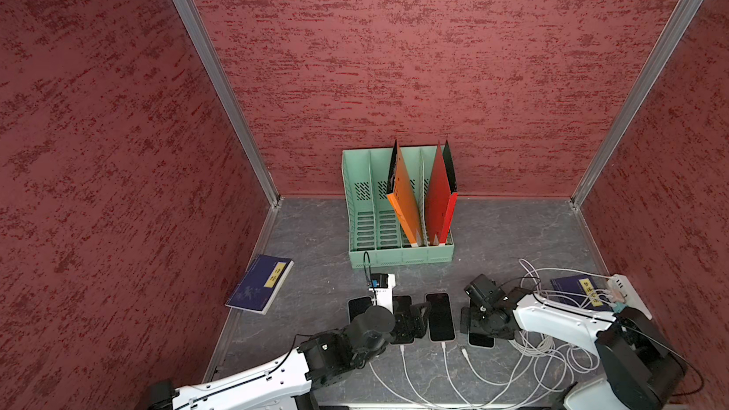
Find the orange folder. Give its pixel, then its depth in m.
(401, 197), 0.858 m
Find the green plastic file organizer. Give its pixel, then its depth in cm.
(378, 237), 111.2 cm
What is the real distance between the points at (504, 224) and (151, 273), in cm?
102.5
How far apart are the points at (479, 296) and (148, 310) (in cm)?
71.8
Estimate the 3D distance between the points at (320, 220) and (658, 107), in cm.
109.9
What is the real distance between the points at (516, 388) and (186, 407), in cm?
70.6
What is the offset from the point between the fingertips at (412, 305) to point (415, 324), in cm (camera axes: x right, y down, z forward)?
0.4, 1.7, -9.6
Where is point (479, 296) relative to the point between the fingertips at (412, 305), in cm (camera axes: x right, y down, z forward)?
15.4, -2.4, -1.3
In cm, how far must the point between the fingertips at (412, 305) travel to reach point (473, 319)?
17.8
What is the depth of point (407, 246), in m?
0.982
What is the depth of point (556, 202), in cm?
123.3
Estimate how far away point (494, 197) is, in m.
1.261
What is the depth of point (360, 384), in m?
0.813
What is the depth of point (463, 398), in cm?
79.5
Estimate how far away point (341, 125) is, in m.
1.025
